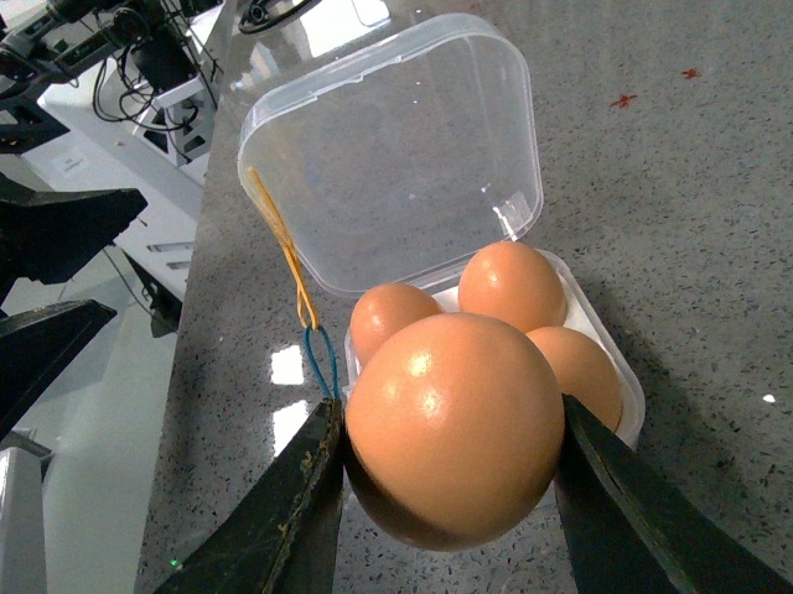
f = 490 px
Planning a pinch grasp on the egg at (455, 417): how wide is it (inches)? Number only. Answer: 1.5
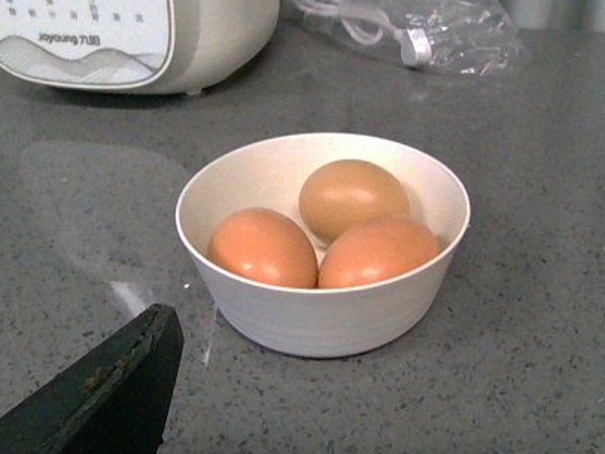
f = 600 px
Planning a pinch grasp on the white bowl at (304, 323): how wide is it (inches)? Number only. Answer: 4.3
